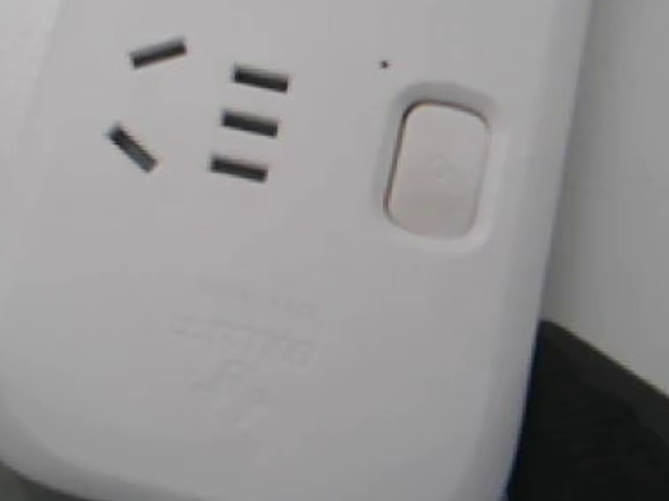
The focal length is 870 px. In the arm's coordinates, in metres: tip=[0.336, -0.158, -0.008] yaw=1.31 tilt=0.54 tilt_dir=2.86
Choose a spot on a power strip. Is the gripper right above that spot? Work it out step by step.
Power strip: at (258, 247)
Where the gripper would land: (248, 421)
Offset right in the picture ≈ 0.001 m
Offset up in the picture ≈ 0.023 m
Picture right, in the arm's axes = (cos(yaw), sin(yaw)) = (cos(1.31), sin(1.31)) = (0.258, 0.966)
Picture up, in the arm's axes = (-sin(yaw), cos(yaw)) = (-0.966, 0.258)
Move = offset right * picture right + offset up * picture up = 0.001 * (0.258, 0.966) + 0.023 * (-0.966, 0.258) = (-0.022, 0.007) m
New position = tip + move = (0.336, -0.158) + (-0.022, 0.007) = (0.314, -0.151) m
Distance to move = sqrt((-0.022)^2 + 0.007^2) = 0.023 m
Lined up (within 0.02 m)? 0.023 >= 0.02, so no
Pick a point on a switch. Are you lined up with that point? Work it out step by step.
Switch: at (438, 168)
Where the gripper would land: (248, 421)
Offset right in the picture ≈ 0.024 m
Offset up in the picture ≈ 0.033 m
Picture right, in the arm's axes = (cos(yaw), sin(yaw)) = (cos(1.31), sin(1.31)) = (0.258, 0.966)
Picture up, in the arm's axes = (-sin(yaw), cos(yaw)) = (-0.966, 0.258)
Move = offset right * picture right + offset up * picture up = 0.024 * (0.258, 0.966) + 0.033 * (-0.966, 0.258) = (-0.026, 0.032) m
New position = tip + move = (0.336, -0.158) + (-0.026, 0.032) = (0.310, -0.126) m
Distance to move = sqrt((-0.026)^2 + 0.032^2) = 0.041 m
Lined up (within 0.02 m)? 0.041 >= 0.02, so no
